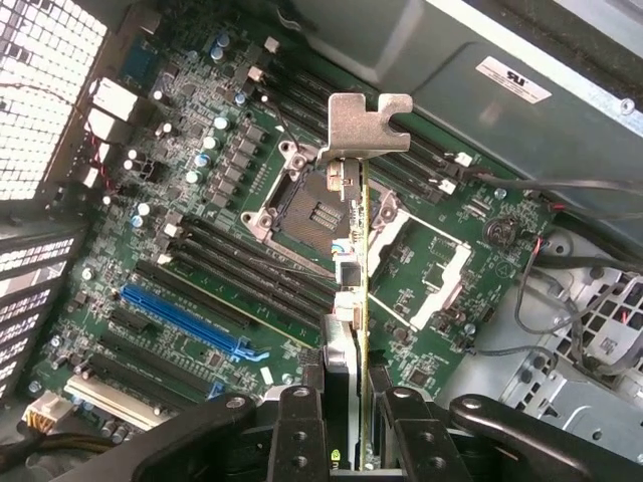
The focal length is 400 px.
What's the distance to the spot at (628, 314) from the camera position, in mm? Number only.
266
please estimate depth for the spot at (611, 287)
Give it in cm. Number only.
27.5
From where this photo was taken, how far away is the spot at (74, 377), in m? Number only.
0.288
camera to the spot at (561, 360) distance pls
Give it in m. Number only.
0.246
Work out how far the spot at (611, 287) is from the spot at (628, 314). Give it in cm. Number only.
2.0
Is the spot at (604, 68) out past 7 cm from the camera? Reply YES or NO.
YES
